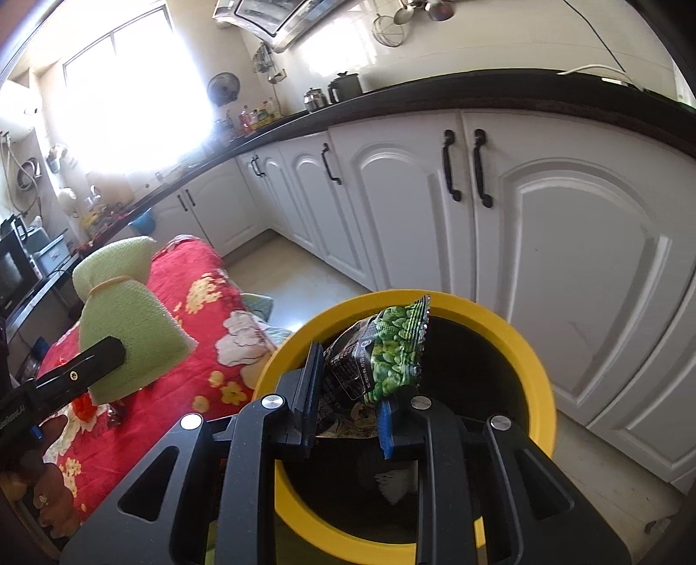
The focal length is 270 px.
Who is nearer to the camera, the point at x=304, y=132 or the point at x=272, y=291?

point at x=304, y=132

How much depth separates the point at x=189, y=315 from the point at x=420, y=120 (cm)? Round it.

6

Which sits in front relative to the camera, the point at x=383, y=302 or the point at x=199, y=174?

point at x=383, y=302

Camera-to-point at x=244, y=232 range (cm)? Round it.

178

